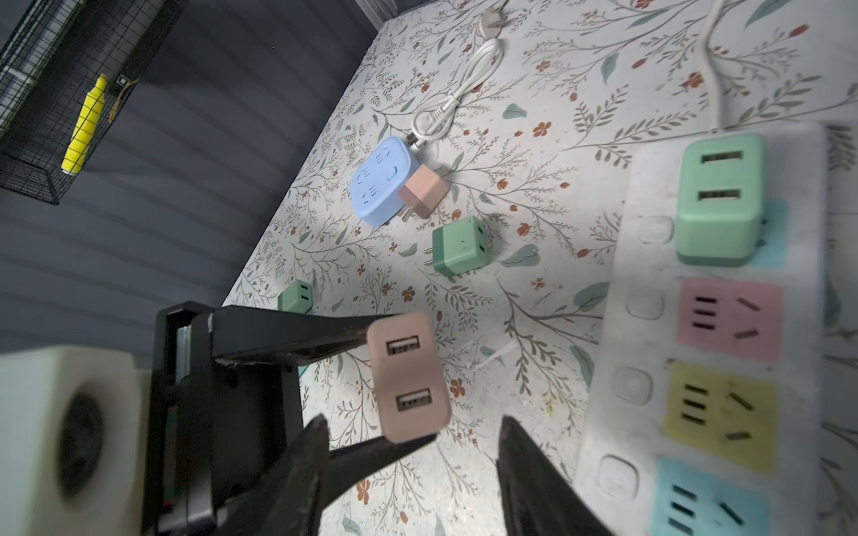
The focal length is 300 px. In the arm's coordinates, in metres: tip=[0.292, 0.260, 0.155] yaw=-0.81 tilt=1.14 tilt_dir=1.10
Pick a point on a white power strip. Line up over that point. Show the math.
White power strip: pixel (701, 460)
Where the gripper would land: (425, 434)
Offset right in the image ~ 0.074 m
Offset up in the image ~ -0.008 m
Image right, in the arm's axes = (cos(yaw), sin(yaw)) = (cos(-0.81), sin(-0.81)) = (0.689, -0.724)
Image up, in the arm's axes = (-sin(yaw), cos(yaw)) = (0.724, 0.689)
Move = offset right * image right + offset up * image up = 0.074 * (0.689, -0.724) + (-0.008) * (0.724, 0.689) = (0.045, -0.059) m
Goal = tip + move = (0.292, 0.260) + (0.045, -0.059) = (0.337, 0.201) m
Distance to move = sqrt(0.045**2 + (-0.059)**2) = 0.074 m
Lined up to begin with (within 0.02 m)? 0.074 >= 0.02, so no
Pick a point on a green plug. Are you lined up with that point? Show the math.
Green plug: pixel (460, 240)
Where the gripper would land: (425, 434)
Offset right in the image ~ -0.030 m (measured parallel to the ground, though from here the point appears right of the landing spot)
Offset up in the image ~ 0.149 m
Image right, in the arm's axes = (cos(yaw), sin(yaw)) = (cos(-0.81), sin(-0.81)) = (0.689, -0.724)
Image up, in the arm's axes = (-sin(yaw), cos(yaw)) = (0.724, 0.689)
Move = offset right * image right + offset up * image up = -0.030 * (0.689, -0.724) + 0.149 * (0.724, 0.689) = (0.087, 0.124) m
Goal = tip + move = (0.292, 0.260) + (0.087, 0.124) = (0.379, 0.384) m
Distance to move = sqrt(0.087**2 + 0.124**2) = 0.151 m
Lined up (within 0.02 m)? 0.151 >= 0.02, so no
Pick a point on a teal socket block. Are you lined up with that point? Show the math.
Teal socket block: pixel (722, 175)
Where the gripper would land: (425, 434)
Offset right in the image ~ 0.117 m
Offset up in the image ~ 0.087 m
Image right, in the arm's axes = (cos(yaw), sin(yaw)) = (cos(-0.81), sin(-0.81)) = (0.689, -0.724)
Image up, in the arm's axes = (-sin(yaw), cos(yaw)) = (0.724, 0.689)
Move = offset right * image right + offset up * image up = 0.117 * (0.689, -0.724) + 0.087 * (0.724, 0.689) = (0.144, -0.025) m
Goal = tip + move = (0.292, 0.260) + (0.144, -0.025) = (0.436, 0.235) m
Distance to move = sqrt(0.144**2 + (-0.025)**2) = 0.146 m
Lined up (within 0.02 m)? 0.146 >= 0.02, so no
